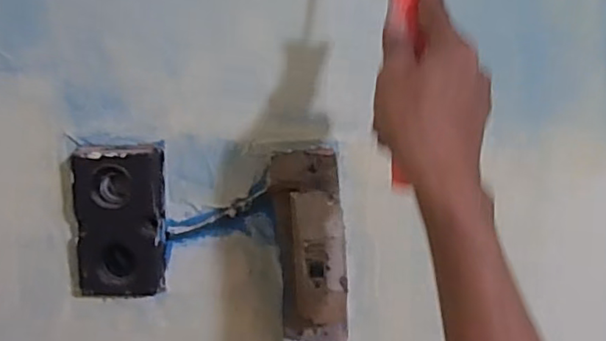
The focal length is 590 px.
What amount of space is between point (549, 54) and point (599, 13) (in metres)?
0.064

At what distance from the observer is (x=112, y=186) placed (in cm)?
55.2

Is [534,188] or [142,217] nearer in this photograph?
[142,217]

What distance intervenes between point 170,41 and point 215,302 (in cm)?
25.6

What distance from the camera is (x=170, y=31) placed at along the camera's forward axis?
56.2cm

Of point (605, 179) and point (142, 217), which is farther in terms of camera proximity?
point (605, 179)

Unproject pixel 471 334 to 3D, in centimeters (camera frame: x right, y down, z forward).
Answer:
(8.7, 8.5, 30.7)

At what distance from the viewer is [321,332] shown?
0.572 m

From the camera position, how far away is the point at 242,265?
22.78 inches

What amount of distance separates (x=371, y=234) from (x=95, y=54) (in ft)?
1.042

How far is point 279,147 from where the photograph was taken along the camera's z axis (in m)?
0.574

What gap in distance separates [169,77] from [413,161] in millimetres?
315

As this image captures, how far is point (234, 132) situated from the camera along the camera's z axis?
0.570m

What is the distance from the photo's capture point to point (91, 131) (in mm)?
564

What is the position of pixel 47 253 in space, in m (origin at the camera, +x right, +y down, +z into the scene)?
(-0.248, 0.080, 0.574)

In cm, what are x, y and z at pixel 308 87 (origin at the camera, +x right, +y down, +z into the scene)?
(0.5, -8.1, 57.1)

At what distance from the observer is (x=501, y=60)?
1.818 feet

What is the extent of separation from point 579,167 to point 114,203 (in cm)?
45.7

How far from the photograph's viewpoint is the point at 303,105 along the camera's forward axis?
57.2 centimetres

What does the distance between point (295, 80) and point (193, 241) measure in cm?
18.4
